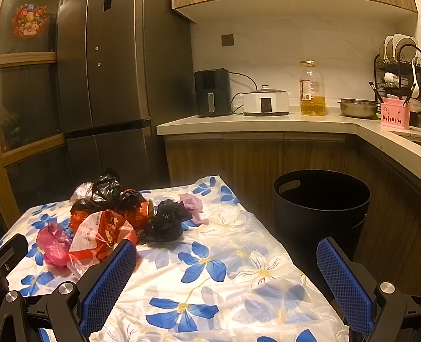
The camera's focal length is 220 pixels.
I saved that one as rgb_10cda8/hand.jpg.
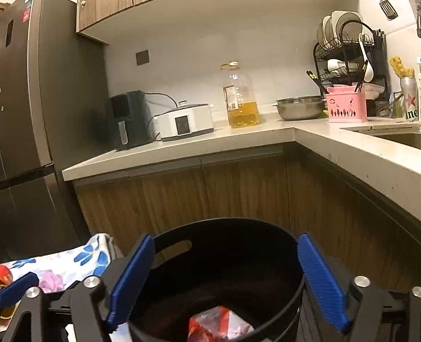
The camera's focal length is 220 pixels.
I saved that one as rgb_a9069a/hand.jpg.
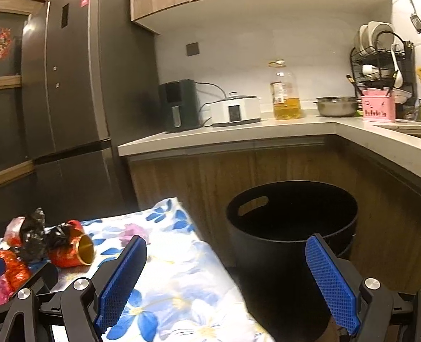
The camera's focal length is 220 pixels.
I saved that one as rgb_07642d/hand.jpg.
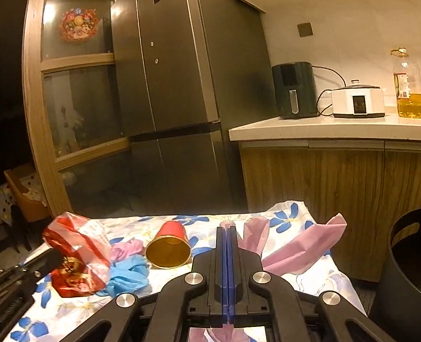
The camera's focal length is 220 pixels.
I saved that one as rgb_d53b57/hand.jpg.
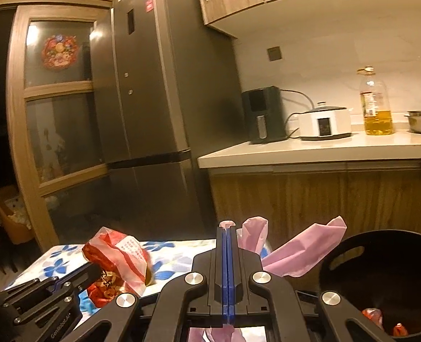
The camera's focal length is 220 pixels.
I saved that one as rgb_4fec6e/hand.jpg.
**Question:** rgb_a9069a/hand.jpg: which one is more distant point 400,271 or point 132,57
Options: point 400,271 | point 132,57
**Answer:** point 132,57

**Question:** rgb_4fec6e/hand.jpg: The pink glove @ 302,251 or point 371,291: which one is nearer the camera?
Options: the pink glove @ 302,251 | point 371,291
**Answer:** the pink glove @ 302,251

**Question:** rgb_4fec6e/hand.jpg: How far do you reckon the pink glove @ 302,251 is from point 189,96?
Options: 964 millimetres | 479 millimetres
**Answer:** 964 millimetres

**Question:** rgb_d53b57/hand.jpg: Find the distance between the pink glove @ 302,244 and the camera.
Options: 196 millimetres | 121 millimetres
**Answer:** 121 millimetres

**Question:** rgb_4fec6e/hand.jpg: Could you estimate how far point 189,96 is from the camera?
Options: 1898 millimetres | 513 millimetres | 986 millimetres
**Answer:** 986 millimetres

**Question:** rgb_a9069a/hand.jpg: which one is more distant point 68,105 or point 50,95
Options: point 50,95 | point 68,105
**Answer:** point 68,105

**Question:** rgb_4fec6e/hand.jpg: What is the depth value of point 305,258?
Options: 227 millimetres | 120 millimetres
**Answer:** 120 millimetres

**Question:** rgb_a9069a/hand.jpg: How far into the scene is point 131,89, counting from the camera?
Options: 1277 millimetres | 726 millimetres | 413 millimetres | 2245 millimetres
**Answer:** 1277 millimetres

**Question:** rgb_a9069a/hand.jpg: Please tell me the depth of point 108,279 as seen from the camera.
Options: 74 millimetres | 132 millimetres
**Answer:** 74 millimetres

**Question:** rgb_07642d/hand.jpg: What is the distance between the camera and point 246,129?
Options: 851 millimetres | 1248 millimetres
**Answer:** 851 millimetres

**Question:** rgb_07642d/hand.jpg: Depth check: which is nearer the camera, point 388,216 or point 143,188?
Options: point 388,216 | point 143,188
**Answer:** point 388,216

